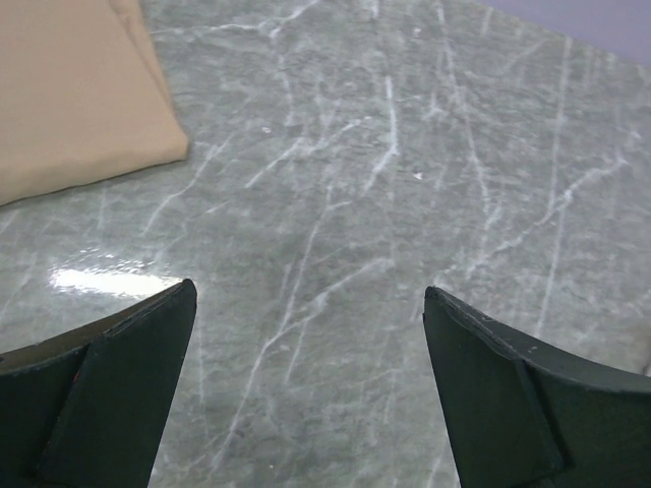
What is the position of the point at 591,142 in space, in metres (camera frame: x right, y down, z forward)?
(0.388, -0.151, 0.571)

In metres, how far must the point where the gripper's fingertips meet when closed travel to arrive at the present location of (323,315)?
0.236

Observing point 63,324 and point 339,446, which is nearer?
point 63,324

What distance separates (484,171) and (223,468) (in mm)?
426

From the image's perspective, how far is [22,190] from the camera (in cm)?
30.4

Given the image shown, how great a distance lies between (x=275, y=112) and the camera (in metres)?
0.412

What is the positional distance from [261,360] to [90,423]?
0.276m

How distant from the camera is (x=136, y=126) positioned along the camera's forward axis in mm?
335

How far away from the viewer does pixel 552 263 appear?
0.493 m

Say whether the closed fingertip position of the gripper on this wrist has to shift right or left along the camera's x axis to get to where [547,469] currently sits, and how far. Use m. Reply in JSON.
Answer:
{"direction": "right", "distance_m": 0.046}

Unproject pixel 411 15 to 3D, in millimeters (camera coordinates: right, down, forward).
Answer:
(112, -297, 508)

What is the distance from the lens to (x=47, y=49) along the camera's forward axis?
325 millimetres

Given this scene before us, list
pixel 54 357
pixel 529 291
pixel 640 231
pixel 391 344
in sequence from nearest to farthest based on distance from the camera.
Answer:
pixel 54 357 → pixel 391 344 → pixel 529 291 → pixel 640 231

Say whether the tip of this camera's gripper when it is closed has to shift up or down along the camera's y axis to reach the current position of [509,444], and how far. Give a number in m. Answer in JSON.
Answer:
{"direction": "down", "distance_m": 0.023}

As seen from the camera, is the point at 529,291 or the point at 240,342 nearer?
the point at 240,342

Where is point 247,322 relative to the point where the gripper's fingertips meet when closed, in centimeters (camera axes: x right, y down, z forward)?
(-6.2, 5.0, 20.6)

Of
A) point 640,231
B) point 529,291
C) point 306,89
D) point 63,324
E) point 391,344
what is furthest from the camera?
point 640,231

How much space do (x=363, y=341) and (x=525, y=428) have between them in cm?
31.9

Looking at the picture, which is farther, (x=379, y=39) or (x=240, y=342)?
(x=379, y=39)

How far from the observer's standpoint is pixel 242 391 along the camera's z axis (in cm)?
34.1

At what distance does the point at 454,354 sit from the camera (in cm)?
11.5

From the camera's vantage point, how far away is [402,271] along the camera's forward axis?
419 millimetres

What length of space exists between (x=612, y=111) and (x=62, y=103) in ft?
2.368

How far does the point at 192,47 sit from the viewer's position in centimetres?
39.8

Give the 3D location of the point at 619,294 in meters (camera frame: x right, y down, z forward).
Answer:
(0.392, 0.063, 0.521)

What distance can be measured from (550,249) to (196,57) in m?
0.467

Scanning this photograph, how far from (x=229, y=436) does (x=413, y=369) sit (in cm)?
18.5
